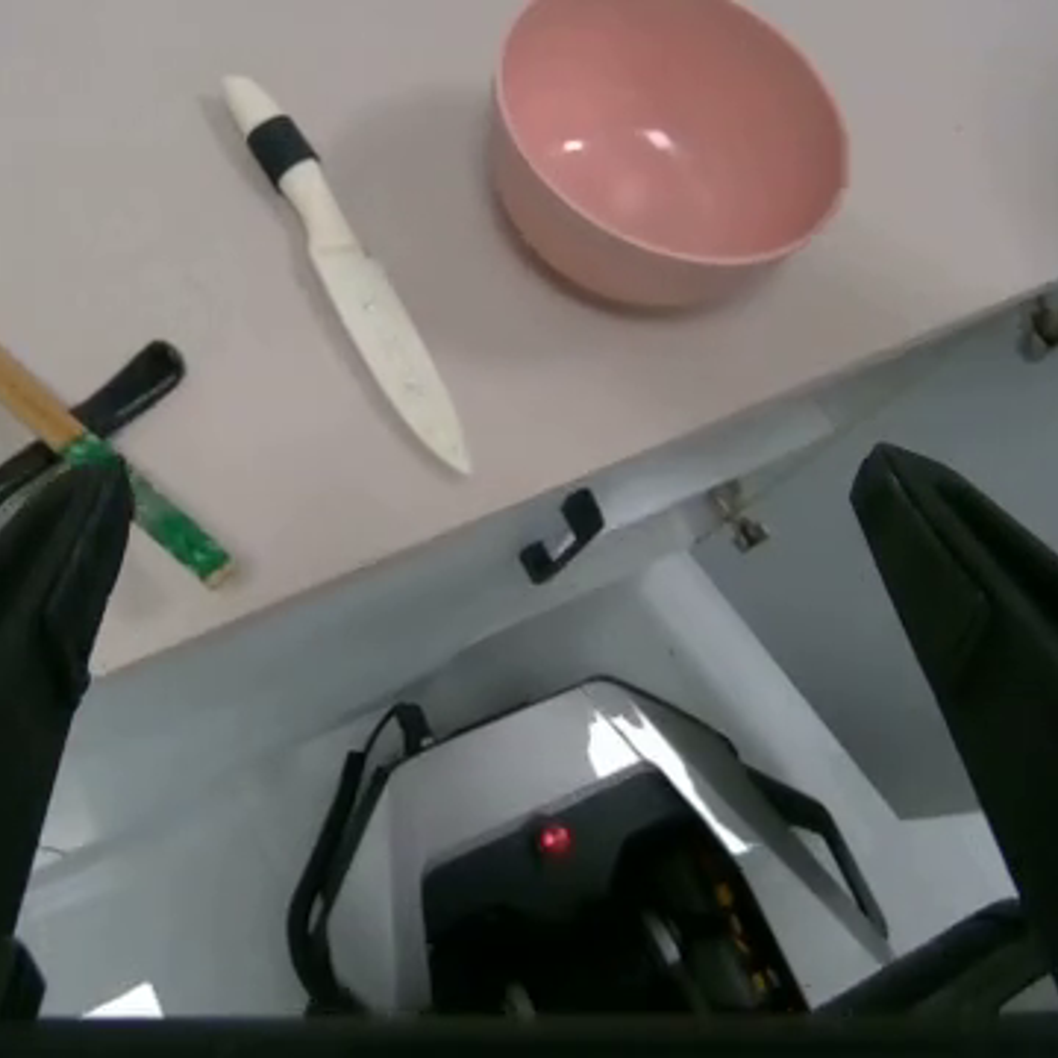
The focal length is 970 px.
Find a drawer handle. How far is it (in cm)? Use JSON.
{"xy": [542, 556], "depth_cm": 51.9}
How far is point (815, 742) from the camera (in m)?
1.21
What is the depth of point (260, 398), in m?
0.38
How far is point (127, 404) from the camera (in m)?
0.36
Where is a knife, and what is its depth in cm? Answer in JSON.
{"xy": [371, 312], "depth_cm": 39.8}
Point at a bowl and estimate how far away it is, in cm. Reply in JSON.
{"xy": [665, 130], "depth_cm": 44.2}
